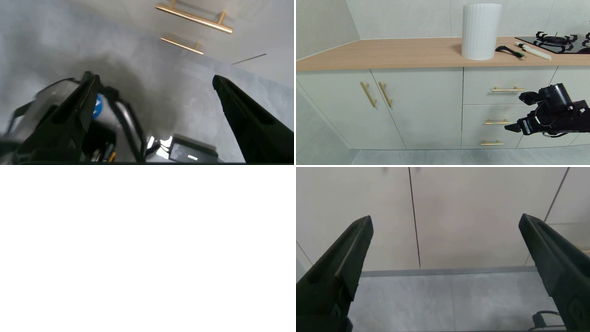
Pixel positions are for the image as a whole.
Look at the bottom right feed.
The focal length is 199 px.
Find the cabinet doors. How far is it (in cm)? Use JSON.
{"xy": [482, 191], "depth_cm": 50.5}
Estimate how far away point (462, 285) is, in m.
0.78
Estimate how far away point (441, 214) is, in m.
0.55
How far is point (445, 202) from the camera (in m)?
0.52
